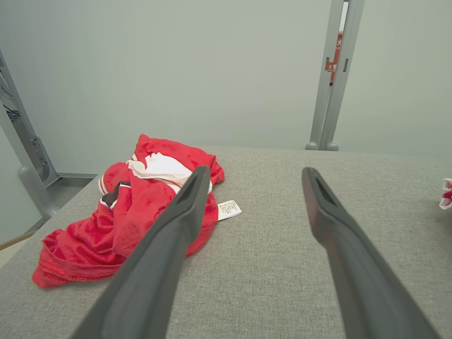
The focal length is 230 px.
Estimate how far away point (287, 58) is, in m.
0.635
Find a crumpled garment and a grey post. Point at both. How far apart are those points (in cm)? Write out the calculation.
Crumpled garment: pixel (133, 212), depth: about 19.8 cm
Grey post: pixel (334, 79), depth: about 66.0 cm
Difference in the image plane: about 44.9 cm
Depth difference = 66.0 - 19.8 = 46.2 cm
Distance = sqrt(difference in the image plane^2 + depth difference^2) = sqrt(44.9^2 + 46.2^2) = 64.4 cm
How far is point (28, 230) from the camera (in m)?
0.612
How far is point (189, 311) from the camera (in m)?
0.190
